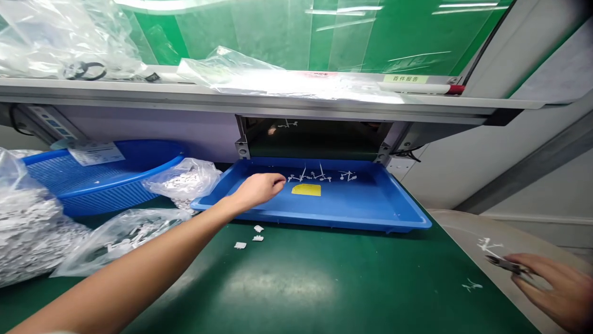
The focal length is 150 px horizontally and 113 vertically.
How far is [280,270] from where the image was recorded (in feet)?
0.965

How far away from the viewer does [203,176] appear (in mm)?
381

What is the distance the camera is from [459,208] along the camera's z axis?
2.996ft

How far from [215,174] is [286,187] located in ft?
0.765

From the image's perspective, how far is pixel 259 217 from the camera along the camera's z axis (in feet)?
1.196

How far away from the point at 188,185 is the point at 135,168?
41.9 centimetres

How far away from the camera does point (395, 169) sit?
56.5 centimetres

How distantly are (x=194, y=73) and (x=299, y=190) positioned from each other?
0.440m

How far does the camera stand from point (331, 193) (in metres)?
0.514

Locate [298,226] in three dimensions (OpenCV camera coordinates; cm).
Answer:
(0.5, 20.3, 38.5)

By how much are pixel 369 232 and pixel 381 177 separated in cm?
26.9

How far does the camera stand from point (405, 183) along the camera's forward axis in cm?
140.5

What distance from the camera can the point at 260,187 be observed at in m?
0.305

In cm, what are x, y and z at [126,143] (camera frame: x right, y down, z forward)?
(-62.6, -11.2, 57.4)

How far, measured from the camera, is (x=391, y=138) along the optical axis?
55.1cm

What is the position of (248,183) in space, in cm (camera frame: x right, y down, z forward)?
(-10.0, 4.6, 31.4)

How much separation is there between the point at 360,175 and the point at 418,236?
0.307 metres

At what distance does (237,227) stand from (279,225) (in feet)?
0.343
